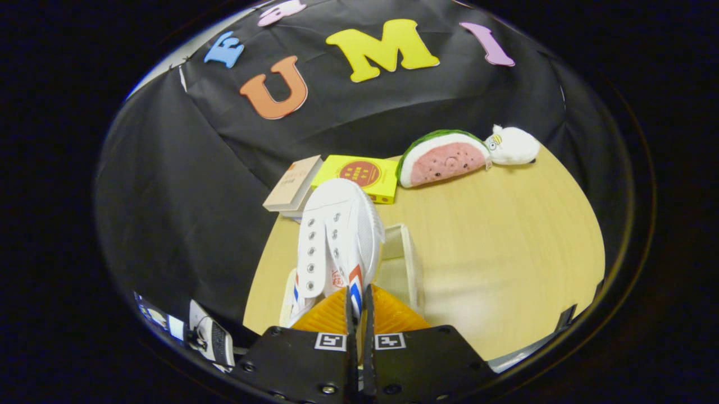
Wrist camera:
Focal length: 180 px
Seen from the camera, the yellow box @ <360, 176> lies at a depth of 56 cm.
The distance of the yellow box @ <360, 176> from the tan book @ <291, 184> is about 26 cm.
The scene depth at the tan book @ <291, 184> is 62 cm.
The image puts the spot at <253, 154> at a depth of 81 cm.
The distance between the lens and the spot at <374, 134> is 71 cm.
The distance separating the spot at <488, 188> and the spot at <253, 154> is roughly 107 cm.
The camera's distance to the watermelon-slice plush @ <443, 160> comes out to 45 cm.
Seen from the camera, the spot at <287, 132> lies at a depth of 72 cm.
